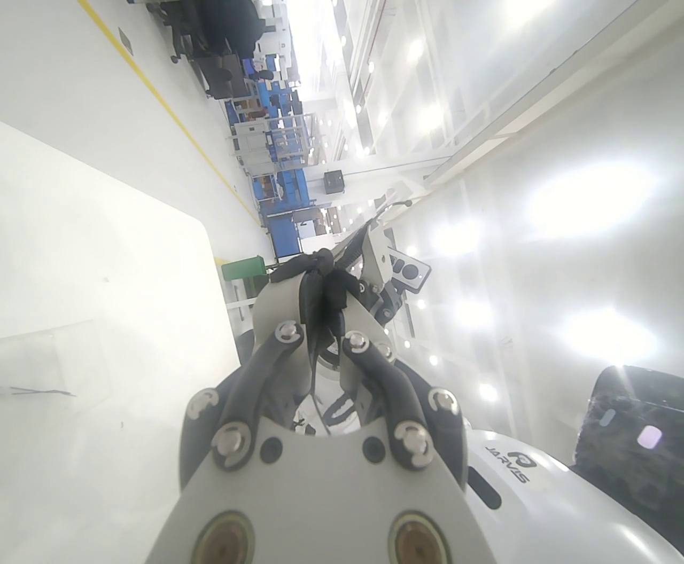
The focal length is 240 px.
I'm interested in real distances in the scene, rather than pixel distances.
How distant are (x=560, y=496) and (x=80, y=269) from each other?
72.4cm

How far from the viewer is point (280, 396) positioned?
0.09 metres

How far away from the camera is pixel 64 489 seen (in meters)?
0.24

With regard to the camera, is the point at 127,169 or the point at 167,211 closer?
the point at 167,211

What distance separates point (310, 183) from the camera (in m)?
5.43

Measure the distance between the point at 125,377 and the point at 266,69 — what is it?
17.136ft

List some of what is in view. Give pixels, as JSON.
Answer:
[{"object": "clear sheet", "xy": [59, 347]}, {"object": "black strap", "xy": [311, 342]}]

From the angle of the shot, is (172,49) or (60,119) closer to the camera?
(60,119)

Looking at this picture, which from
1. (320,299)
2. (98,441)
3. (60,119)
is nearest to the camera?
(320,299)

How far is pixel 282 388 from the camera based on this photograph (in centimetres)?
8.7

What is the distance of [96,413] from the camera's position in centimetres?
29.8

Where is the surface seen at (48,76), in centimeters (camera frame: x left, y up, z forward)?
(127.8, 92.9, 108.8)

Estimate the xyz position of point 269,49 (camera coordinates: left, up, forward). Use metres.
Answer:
(0.922, 3.585, 3.707)

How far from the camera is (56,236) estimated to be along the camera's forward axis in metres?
0.30

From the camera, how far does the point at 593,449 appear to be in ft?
1.38

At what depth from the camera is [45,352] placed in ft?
0.85

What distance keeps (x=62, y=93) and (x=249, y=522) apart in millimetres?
1926

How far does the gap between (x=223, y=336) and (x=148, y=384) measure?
372 mm
